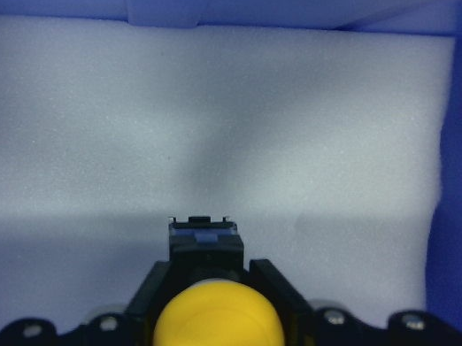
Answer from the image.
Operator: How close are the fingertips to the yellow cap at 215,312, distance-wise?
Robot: 4.7cm
